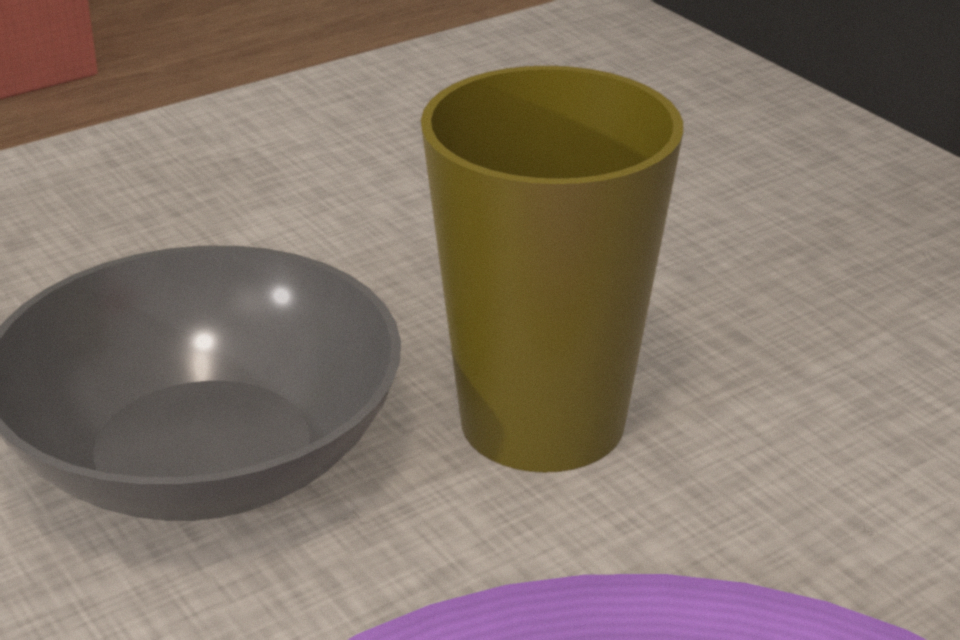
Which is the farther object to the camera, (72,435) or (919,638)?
(72,435)

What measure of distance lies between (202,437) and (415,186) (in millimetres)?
182

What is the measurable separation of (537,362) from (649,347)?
0.314ft

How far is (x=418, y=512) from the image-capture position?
1.631 ft

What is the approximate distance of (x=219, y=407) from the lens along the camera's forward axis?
53.4 cm

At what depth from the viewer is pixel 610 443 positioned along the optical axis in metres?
0.518

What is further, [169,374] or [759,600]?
[169,374]

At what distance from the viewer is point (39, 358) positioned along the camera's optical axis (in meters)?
0.520

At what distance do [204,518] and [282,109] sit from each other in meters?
0.291

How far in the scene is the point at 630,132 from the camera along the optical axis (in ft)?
1.647

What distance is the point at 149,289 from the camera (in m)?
0.548

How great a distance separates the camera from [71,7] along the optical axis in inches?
83.10

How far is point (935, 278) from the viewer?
60.9cm

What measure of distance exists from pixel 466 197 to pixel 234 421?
122mm

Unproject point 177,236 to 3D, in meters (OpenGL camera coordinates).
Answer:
(-0.116, 0.032, -0.632)

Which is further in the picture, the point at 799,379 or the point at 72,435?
the point at 799,379

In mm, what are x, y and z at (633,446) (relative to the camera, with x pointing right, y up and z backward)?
(49, -40, -524)
